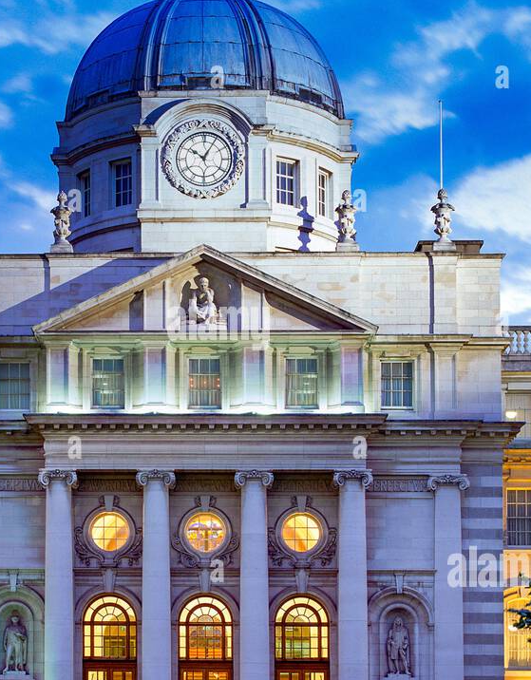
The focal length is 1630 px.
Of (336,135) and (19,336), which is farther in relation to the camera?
(336,135)

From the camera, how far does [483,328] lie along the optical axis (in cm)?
6282

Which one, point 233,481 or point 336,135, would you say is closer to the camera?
point 233,481

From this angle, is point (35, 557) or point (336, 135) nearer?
point (35, 557)

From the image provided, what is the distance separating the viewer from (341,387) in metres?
59.2

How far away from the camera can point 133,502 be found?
59.2 m

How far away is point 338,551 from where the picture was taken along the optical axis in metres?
58.6

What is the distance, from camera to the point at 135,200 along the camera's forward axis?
6761cm

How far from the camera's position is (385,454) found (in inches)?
2361

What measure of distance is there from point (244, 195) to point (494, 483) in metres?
15.4

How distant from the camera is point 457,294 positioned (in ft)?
206

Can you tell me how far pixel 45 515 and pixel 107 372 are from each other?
5.71 m

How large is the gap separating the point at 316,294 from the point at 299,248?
6.46 metres

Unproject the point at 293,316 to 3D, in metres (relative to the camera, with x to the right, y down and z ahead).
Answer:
(1.04, -0.85, 59.74)

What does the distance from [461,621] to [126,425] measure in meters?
14.1

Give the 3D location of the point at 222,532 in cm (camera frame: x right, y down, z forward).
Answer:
(-156, 701, 5930)

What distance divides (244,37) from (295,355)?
17.6m

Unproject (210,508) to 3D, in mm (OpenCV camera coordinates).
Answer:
(-2002, 6129, 59178)

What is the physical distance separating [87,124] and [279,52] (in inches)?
353

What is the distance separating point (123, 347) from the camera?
59.4 m

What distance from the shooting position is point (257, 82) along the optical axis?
6954 centimetres
